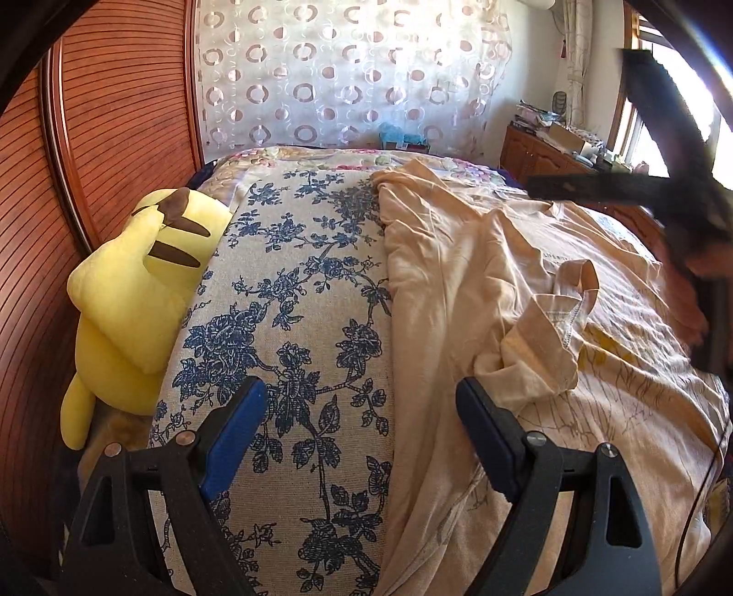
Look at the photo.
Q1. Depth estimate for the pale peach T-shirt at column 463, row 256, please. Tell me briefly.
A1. 0.193 metres, roughly.

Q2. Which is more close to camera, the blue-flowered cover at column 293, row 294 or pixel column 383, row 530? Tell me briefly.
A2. I'd say pixel column 383, row 530.

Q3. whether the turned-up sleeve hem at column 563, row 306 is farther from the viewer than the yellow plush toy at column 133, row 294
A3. no

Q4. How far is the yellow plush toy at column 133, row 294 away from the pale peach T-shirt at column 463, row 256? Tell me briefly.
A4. My estimate is 0.339 metres.

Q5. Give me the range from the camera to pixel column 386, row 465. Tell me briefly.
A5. The camera is 0.110 metres from pixel column 386, row 465.

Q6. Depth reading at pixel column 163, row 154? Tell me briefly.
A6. Close to 0.669 metres.

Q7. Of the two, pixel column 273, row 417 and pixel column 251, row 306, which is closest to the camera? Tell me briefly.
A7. Pixel column 273, row 417, it seems.

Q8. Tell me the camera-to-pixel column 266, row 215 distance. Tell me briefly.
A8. It's 0.243 metres away.

